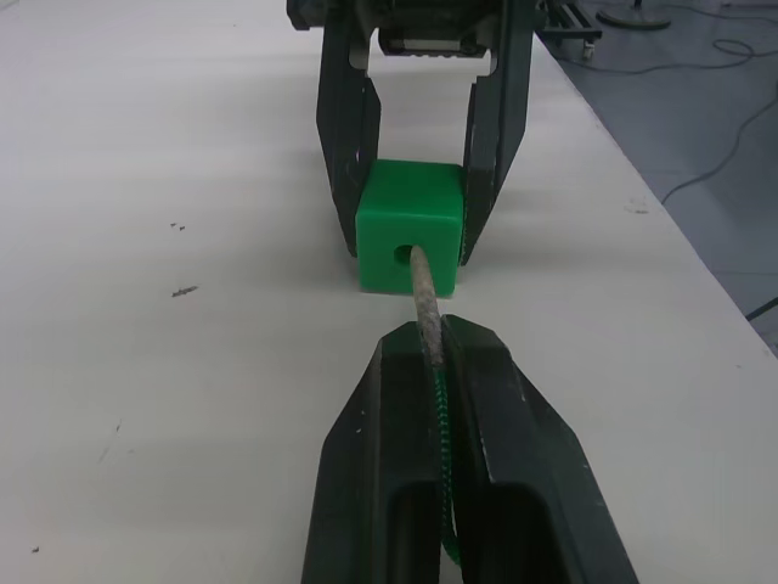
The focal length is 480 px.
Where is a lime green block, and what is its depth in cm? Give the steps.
Location: (411, 200)
Edge pixels: (356, 225), (463, 230)
Apparent size = √((463 − 356)² + (230 − 225)²) = 107 px
Actual size ≈ 2.8 cm
Depth = focal length × actual size / apparent size = 480 × 2.8 / 107 = 12.6 cm
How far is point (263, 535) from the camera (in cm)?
9.8
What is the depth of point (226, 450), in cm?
11.1
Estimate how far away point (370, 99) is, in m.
0.138
